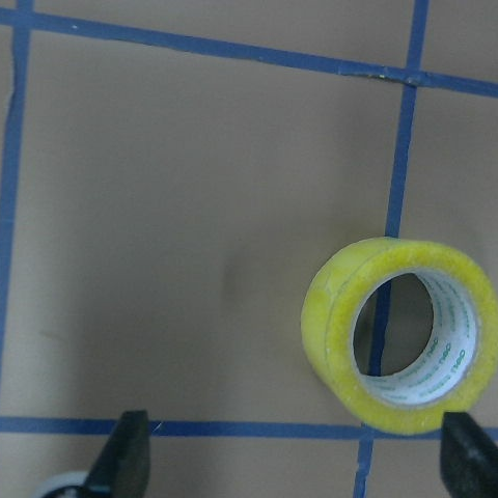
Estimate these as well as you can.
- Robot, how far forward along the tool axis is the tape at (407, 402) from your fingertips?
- The axial distance from the jaws to the tape at (407, 402) is 11.9 cm.
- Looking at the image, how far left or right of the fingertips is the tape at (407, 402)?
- The lateral move that lines the hand up with the tape at (407, 402) is 7.7 cm right.
